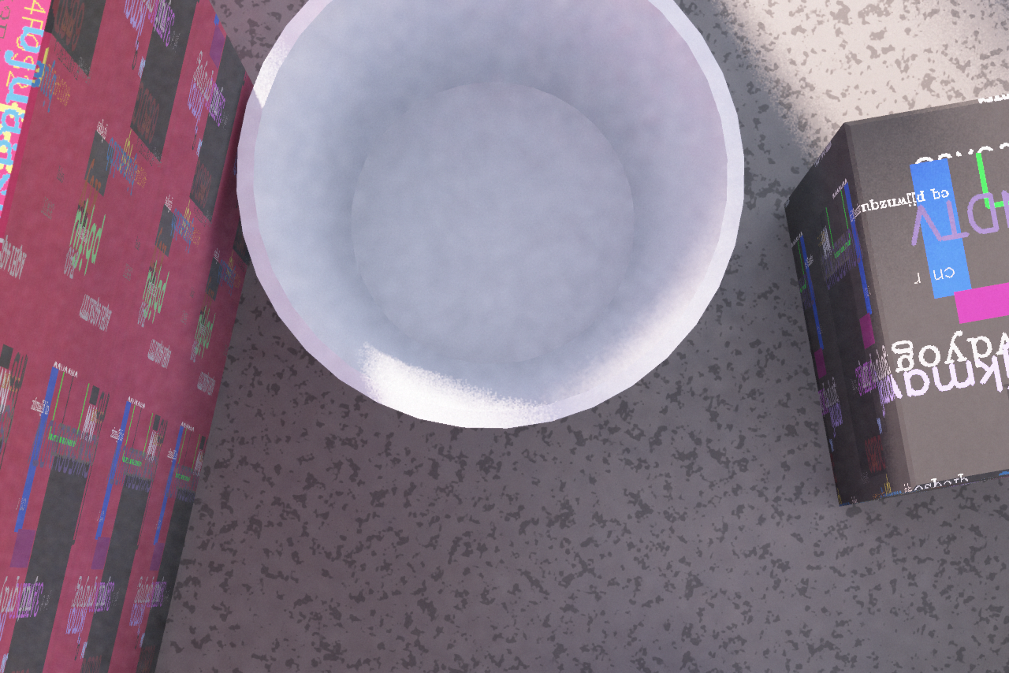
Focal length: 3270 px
Depth reading at the cup at <490, 197>?
around 0.664 m
Looking at this photo, is pixel <863, 314> or pixel <722, 585> farther from where the picture was taken?
pixel <722, 585>
Of pixel <41, 410> and pixel <691, 206>, which has the smaller depth?
pixel <41, 410>
How far back from the lens is pixel <880, 300>?
around 0.544 m
I'm checking: pixel <392, 669> further than 1 m from the camera? Return a boolean.
false
